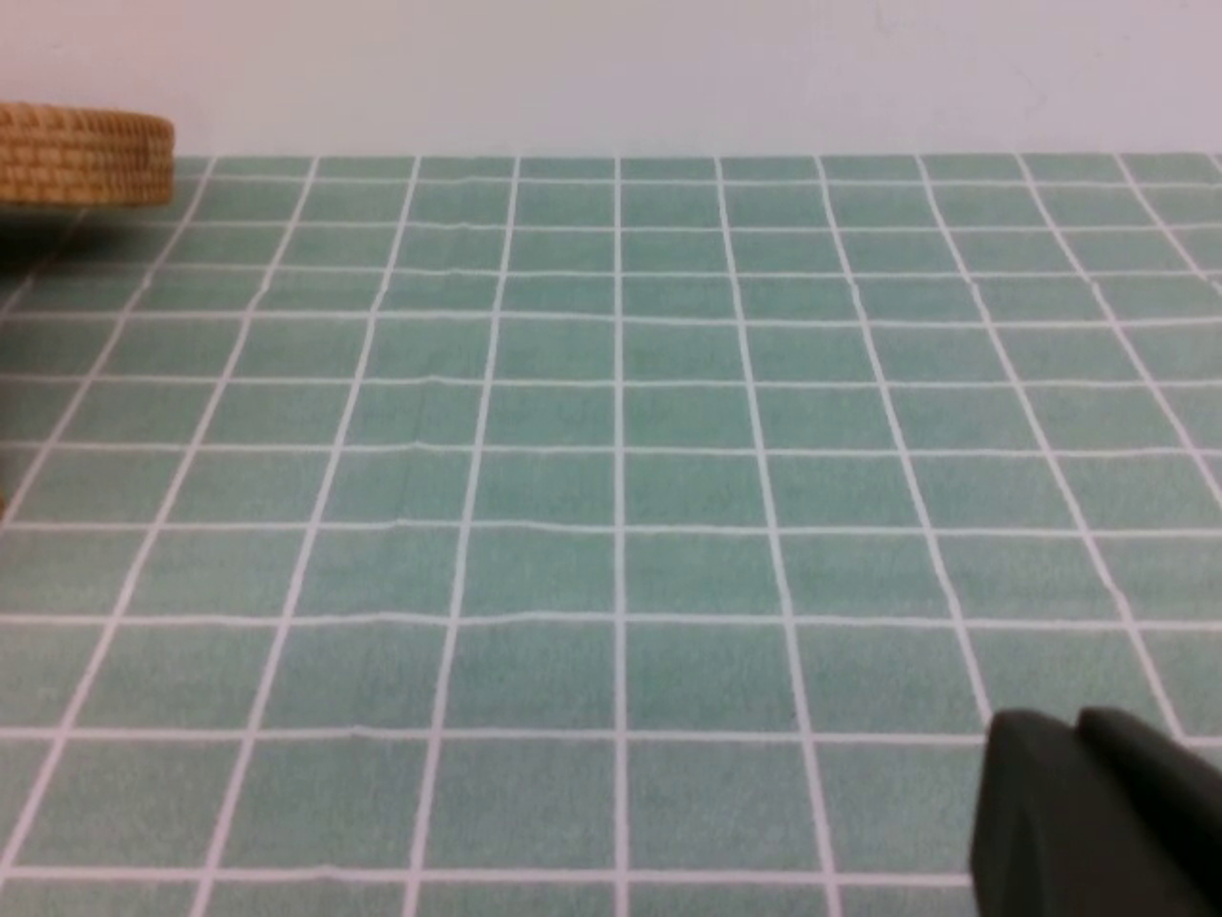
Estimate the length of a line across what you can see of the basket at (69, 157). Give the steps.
Actual size ≈ 3.2 cm
Edge pixels: (84, 206), (87, 110)
Apparent size = √((87 - 84)² + (206 - 110)²) = 96 px
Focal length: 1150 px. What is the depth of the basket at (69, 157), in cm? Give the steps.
Distance = focal length × actual size / apparent size = 1150 × 3.2 / 96 = 38.3 cm
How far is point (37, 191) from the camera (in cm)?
38.5
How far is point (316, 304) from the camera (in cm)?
47.2
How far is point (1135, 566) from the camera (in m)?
0.36
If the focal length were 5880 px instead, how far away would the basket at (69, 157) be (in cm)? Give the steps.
Distance = focal length × actual size / apparent size = 5880 × 3.2 / 96 = 196.0 cm
